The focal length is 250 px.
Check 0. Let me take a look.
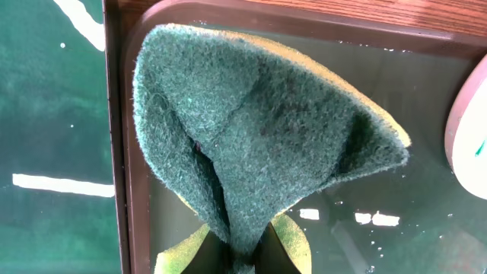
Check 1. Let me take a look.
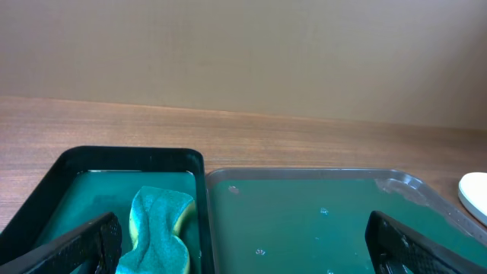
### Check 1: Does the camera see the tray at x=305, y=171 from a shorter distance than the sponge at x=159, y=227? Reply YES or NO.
NO.

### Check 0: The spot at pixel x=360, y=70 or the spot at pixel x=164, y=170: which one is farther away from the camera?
The spot at pixel x=360, y=70 is farther.

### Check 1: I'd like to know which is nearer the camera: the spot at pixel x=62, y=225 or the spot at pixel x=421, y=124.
The spot at pixel x=62, y=225 is in front.

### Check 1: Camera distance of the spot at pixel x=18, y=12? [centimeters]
Close to 43.5 cm.

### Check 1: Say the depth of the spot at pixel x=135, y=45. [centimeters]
Roughly 50.1 cm.

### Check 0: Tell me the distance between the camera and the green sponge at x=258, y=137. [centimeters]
Around 6.2 cm.

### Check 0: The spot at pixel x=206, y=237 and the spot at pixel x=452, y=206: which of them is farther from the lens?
The spot at pixel x=452, y=206 is farther.

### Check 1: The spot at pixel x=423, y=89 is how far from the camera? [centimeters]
I'd say 72.2 cm.

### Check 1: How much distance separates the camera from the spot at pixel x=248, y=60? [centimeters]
Estimated at 56.7 cm.

